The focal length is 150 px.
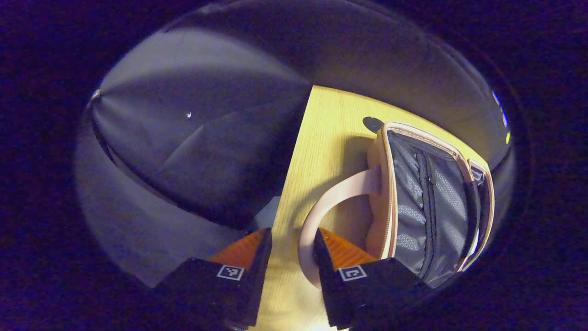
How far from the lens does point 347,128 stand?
0.228 m

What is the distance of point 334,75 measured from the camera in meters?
0.247

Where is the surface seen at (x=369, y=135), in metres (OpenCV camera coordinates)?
(0.130, -0.062, 0.223)

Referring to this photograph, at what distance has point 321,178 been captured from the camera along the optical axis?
0.592ft

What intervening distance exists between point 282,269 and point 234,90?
331mm

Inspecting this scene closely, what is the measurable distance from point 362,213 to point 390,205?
0.055 m

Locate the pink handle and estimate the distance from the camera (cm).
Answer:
[326, 207], 12.5 cm

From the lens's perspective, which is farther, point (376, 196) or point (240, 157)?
point (240, 157)

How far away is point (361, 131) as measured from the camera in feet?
0.745

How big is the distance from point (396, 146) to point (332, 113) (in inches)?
5.45

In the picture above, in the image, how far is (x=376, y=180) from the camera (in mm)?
133

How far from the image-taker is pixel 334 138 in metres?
0.216

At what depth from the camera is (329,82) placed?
0.276m

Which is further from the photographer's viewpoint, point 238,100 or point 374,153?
point 238,100

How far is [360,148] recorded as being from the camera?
0.209 metres

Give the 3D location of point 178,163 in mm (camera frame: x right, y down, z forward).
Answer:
(-251, -11, 252)

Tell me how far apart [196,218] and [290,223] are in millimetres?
308

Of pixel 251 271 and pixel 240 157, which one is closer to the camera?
pixel 251 271
